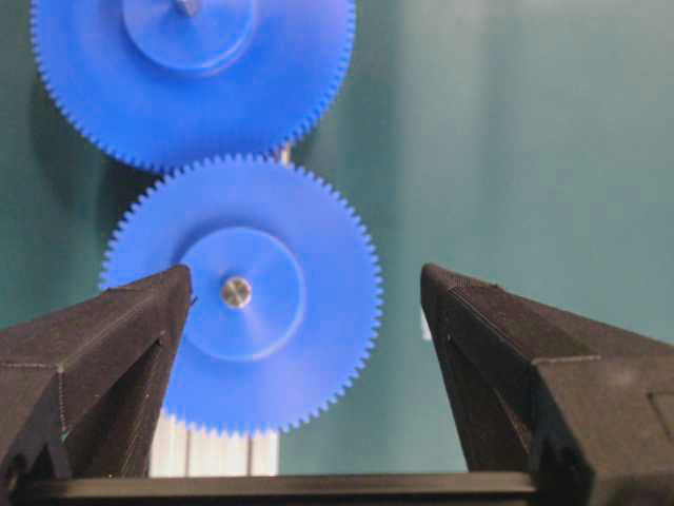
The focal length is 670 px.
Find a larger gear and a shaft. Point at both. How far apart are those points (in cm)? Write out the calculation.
Larger gear: at (96, 95), depth ≈ 31.0 cm
Shaft: at (237, 292), depth ≈ 27.3 cm
Gap in the image plane ≈ 11.3 cm
Depth gap = 31.0 − 27.3 = 3.7 cm
Distance = √(gap in the image plane² + depth gap²) = √(11.3² + 3.7²) = 11.9 cm
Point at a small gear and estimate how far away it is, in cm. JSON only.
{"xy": [279, 373], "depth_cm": 28.3}
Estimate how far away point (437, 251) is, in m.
0.355
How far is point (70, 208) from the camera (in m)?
0.355
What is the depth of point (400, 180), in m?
0.358
